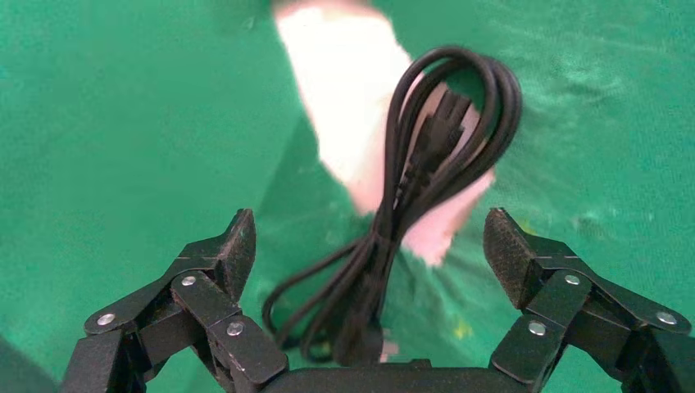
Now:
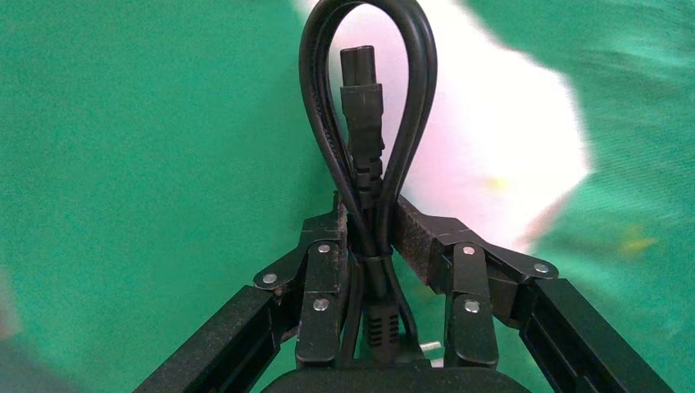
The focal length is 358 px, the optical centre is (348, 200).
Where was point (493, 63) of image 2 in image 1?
[366, 100]
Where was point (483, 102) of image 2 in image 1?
[360, 133]
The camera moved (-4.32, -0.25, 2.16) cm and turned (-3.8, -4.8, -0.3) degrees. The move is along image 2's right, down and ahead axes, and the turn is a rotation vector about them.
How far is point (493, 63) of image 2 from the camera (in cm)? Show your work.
Match in image 1: (366, 100)
Lens distortion: small
Without the rotation = (366, 100) rotated by (3.8, 4.8, 0.3) degrees = (398, 73)
Shift in x = 398 - 493 = -95 px
Pixels from centre = 398 - 348 = 50 px
Depth = (focal length * move right - pixels from centre * move ahead) / shift = (358 * (-4.32) - 50 * 2.16) / (-95) = (-1546.56 - 108) / (-95) = -1654.56 / (-95) = 17.4 cm
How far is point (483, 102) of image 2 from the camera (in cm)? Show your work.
Match in image 1: (360, 133)
Lens distortion: small
Without the rotation = (360, 133) rotated by (3.8, 4.8, 0.3) degrees = (391, 108)
Shift in x = 391 - 483 = -92 px
Pixels from centre = 391 - 348 = 43 px
Depth = (focal length * move right - pixels from centre * move ahead) / shift = (358 * (-4.32) - 43 * 2.16) / (-92) = (-1546.56 - 92.88) / (-92) = -1639.44 / (-92) = 17.8 cm
